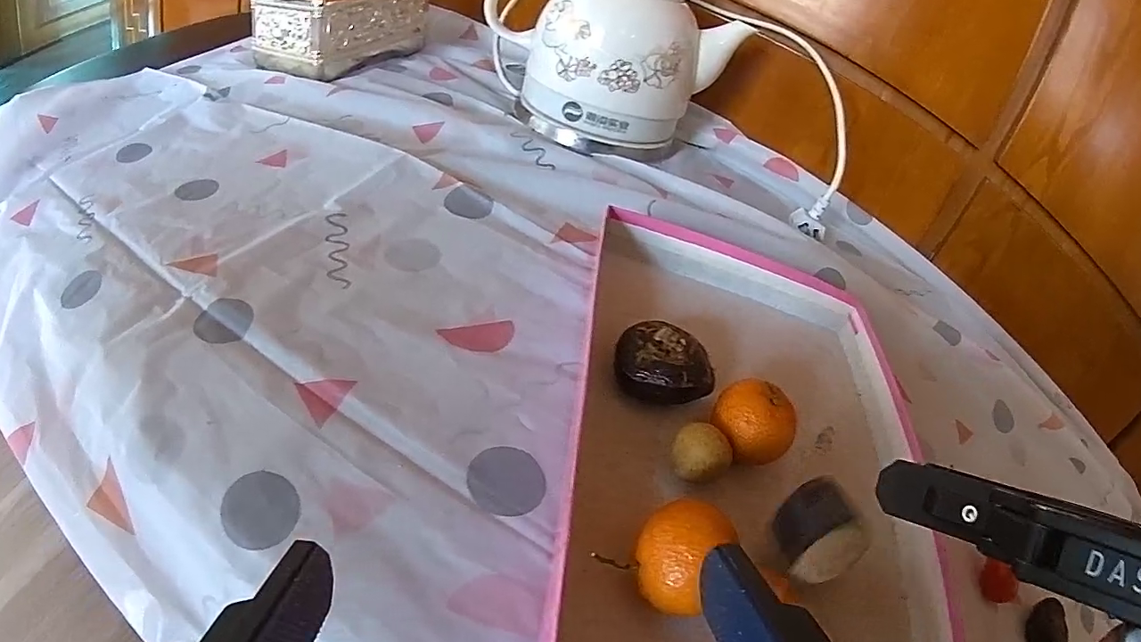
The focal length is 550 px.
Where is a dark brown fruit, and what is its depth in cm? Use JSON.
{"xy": [662, 360], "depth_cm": 23.3}
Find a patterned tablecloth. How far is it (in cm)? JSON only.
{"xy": [252, 275], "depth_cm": 25.3}
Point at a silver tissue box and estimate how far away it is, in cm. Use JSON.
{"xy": [341, 21], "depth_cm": 41.1}
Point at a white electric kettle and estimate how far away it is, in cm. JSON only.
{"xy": [613, 61], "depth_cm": 36.3}
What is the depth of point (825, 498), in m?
0.19
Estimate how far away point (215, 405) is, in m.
0.20
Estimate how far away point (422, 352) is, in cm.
24.2
